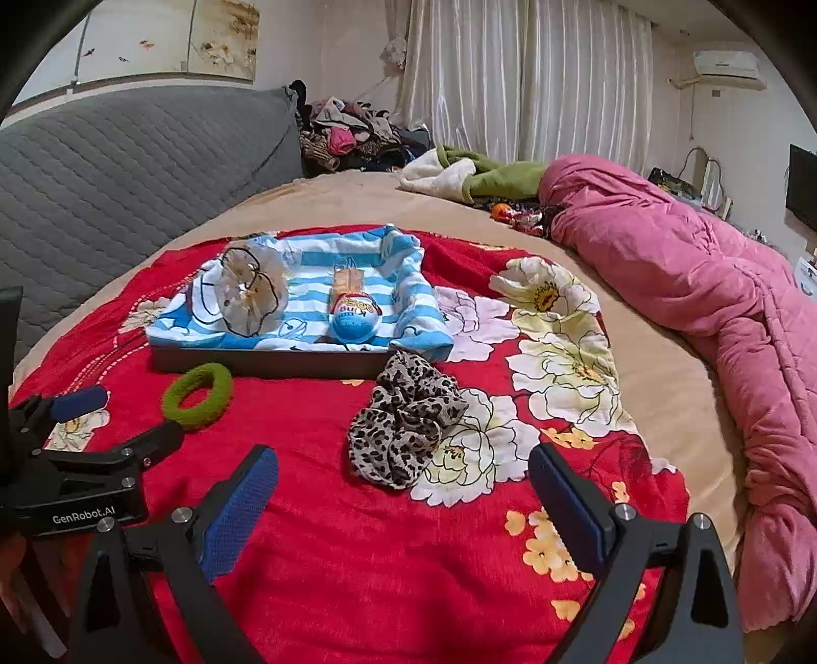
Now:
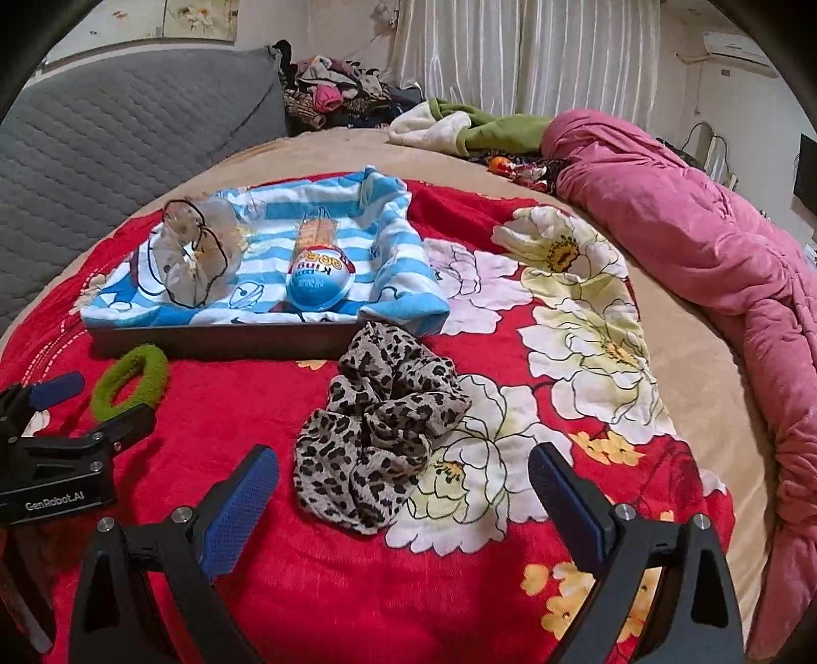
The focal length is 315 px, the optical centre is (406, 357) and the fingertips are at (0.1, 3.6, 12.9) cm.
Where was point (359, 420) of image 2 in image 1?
[393, 414]
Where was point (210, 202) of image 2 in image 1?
[264, 252]
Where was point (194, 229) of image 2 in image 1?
[248, 272]
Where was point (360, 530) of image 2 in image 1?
[393, 487]
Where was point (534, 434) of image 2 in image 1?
[513, 426]
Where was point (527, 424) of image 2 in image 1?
[507, 420]
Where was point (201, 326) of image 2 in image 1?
[264, 351]
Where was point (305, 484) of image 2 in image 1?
[357, 455]
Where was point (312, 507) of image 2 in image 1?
[361, 471]
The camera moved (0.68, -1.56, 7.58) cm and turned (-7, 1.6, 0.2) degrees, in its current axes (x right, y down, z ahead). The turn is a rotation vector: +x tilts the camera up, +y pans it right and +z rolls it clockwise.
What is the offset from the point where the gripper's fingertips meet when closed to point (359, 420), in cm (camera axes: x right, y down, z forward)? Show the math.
In image 1: (393, 414)
Lens distortion: small
Without the rotation = (393, 414) rotated by (7, -1.6, -0.2) degrees = (385, 375)
Parallax in y = 375 - 420 = -45 px
Pixels from centre = 375 - 357 = 18 px
Depth = (focal length * move down - pixels from centre * move ahead) / parallax = (315 * (-1.56) - 18 * 7.58) / (-45) = (-491.4 - 136.44) / (-45) = -627.84 / (-45) = 14.0 cm
Right of the camera = (x - centre x) * depth / focal length = (359 - 406) * 14.0 / 315 = -2.1 cm
Down from the camera = (y - centre y) * depth / focal length = (420 - 357) * 14.0 / 315 = 2.8 cm
Offset = (right, down, depth) - fingertips = (-2.1, 2.8, 14.0) - (0.1, 3.6, 12.9) = (-2.2, -0.8, 1.1) cm
Between the fingers? maybe
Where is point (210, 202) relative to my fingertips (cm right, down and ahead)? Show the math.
In image 1: (264, 252)
Lens distortion: too large to triangulate
Depth by eye ≈ 21.2 cm
Right of the camera ≈ -17.3 cm
Down from the camera ≈ -13.7 cm
Offset = (right, down, depth) - fingertips = (-17.3, -13.7, 21.2) - (0.1, 3.6, 12.9) = (-17.4, -17.3, 8.3) cm
Between the fingers? no
